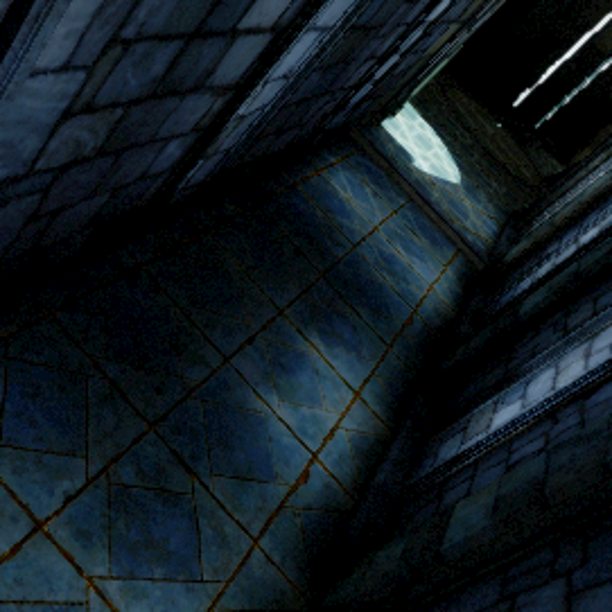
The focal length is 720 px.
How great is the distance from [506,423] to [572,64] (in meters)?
18.0

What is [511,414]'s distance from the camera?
569 cm

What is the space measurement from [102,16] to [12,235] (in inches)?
66.7

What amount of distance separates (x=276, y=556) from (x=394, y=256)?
17.1 ft

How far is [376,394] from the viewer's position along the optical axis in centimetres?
709

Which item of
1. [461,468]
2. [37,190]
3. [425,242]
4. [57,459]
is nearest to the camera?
[37,190]

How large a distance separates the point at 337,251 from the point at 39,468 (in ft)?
16.2

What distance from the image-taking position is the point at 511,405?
5868 mm

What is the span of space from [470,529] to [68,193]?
305cm

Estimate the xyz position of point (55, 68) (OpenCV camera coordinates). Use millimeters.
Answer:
(-1081, -1020, 3027)

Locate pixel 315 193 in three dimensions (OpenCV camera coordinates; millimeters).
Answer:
(93, -1413, 8996)

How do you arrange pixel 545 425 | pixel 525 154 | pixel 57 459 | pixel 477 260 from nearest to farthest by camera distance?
pixel 57 459
pixel 545 425
pixel 477 260
pixel 525 154

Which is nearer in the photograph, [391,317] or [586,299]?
[586,299]

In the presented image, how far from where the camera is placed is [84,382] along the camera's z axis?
4.74 m

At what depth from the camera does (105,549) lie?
13.5 feet

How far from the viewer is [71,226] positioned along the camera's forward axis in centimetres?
486

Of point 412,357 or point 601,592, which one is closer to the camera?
point 601,592

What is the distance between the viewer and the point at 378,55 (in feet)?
26.4

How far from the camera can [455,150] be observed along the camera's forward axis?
14.7 meters

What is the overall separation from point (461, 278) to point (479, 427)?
481 cm

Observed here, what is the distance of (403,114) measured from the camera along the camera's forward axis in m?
13.8

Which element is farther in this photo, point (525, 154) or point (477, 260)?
point (525, 154)

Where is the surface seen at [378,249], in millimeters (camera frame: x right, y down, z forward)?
(894, -724, 9221)
